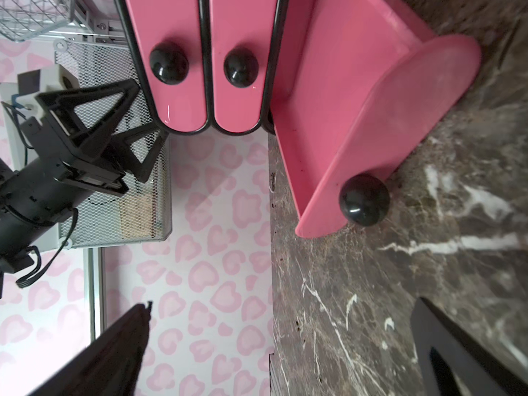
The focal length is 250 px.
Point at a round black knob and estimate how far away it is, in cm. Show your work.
Position in the image: (364, 200)
Edge pixels: (354, 223), (374, 177)
Size in pixels = √((374 - 354)² + (223 - 177)²) = 50 px
Physical size ≈ 2.9 cm
Distance = focal length · physical size / size in pixels = 250 · 2.9 / 50 = 14.5 cm
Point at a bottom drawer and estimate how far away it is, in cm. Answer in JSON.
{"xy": [355, 72], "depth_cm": 18.3}
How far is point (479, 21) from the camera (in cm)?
10.8
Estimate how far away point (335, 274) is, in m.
0.254
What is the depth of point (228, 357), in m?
0.615
